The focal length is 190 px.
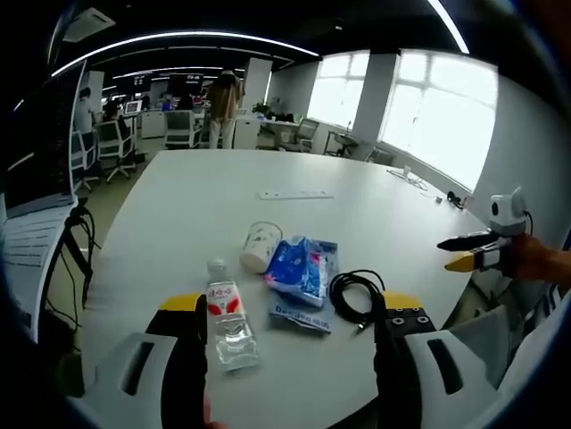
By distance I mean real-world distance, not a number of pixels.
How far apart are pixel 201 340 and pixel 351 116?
3.880 meters

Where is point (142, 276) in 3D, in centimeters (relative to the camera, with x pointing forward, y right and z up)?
(24.5, -26.8, -11.4)

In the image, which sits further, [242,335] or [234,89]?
[234,89]

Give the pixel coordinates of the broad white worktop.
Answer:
(223, 188)

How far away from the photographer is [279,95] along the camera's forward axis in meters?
5.674

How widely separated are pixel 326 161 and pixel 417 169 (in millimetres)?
1821

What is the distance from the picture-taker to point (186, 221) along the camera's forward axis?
0.406m

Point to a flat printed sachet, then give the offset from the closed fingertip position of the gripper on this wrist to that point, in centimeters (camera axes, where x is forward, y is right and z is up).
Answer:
(299, 315), offset (12.5, 1.4, -10.0)

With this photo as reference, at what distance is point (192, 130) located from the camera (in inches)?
83.34

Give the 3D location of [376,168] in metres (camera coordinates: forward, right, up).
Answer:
(1.407, 0.694, 0.366)

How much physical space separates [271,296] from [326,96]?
14.921 feet

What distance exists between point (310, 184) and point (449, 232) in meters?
0.718

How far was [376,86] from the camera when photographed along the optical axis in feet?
8.036

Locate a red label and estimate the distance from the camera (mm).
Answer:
(224,299), 213 mm

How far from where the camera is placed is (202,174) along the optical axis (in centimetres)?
64.6

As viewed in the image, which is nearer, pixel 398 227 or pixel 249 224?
pixel 249 224

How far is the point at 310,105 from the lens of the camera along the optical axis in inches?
169.34

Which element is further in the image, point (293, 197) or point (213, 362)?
point (293, 197)

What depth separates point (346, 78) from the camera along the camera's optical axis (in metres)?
3.121

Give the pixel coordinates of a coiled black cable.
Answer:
(352,295)

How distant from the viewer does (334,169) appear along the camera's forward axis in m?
1.045
